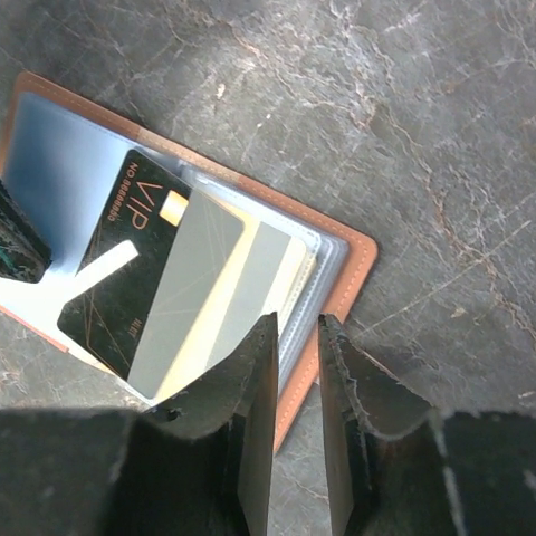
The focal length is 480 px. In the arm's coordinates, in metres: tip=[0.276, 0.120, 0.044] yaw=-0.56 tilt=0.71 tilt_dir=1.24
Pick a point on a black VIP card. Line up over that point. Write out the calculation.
Black VIP card: pixel (102, 318)
Going straight down, the gripper lands at: (312, 302)
Offset right in the image ≈ -0.086 m
Offset up in the image ≈ -0.011 m
Image right, in the arm's axes = (cos(yaw), sin(yaw)) = (cos(-0.56), sin(-0.56)) = (0.847, -0.531)
Image up, in the arm's axes = (-sin(yaw), cos(yaw)) = (0.531, 0.847)
Move = offset right * image right + offset up * image up = -0.086 * (0.847, -0.531) + (-0.011) * (0.531, 0.847) = (-0.079, 0.036) m
Goal = tip + move = (0.276, 0.120) + (-0.079, 0.036) = (0.197, 0.156) m
Length of the move = sqrt((-0.079)^2 + 0.036^2) = 0.087 m
Lined up to begin with (within 0.02 m)? 0.087 >= 0.02, so no
